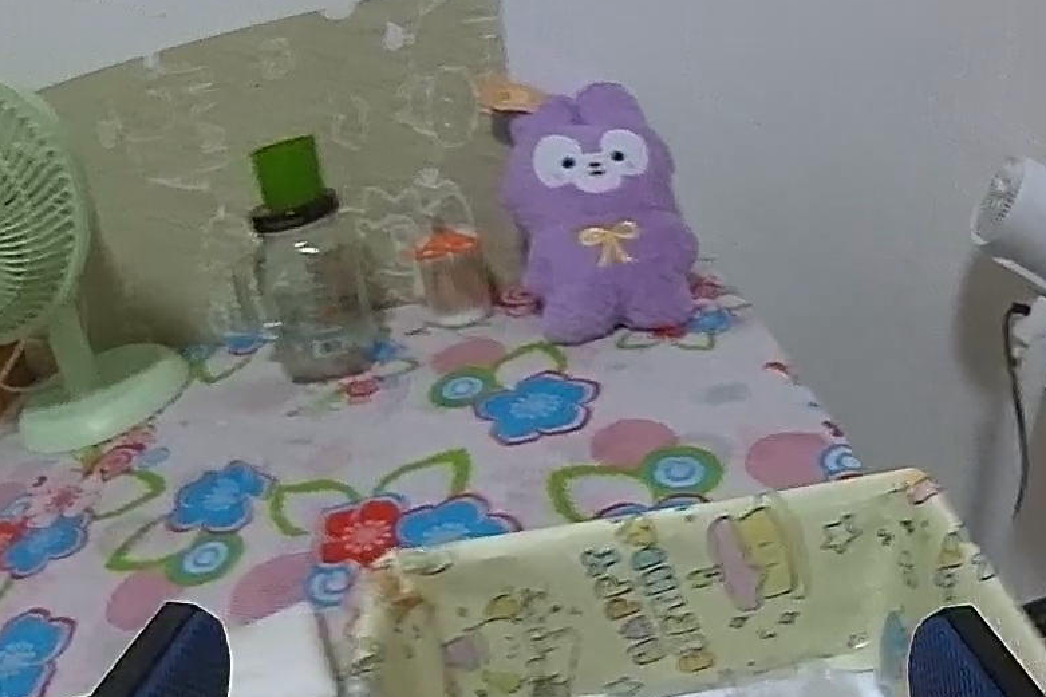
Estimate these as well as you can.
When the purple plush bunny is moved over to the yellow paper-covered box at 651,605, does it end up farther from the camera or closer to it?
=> closer
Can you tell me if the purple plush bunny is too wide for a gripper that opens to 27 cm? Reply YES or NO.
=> NO
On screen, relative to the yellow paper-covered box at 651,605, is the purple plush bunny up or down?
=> up
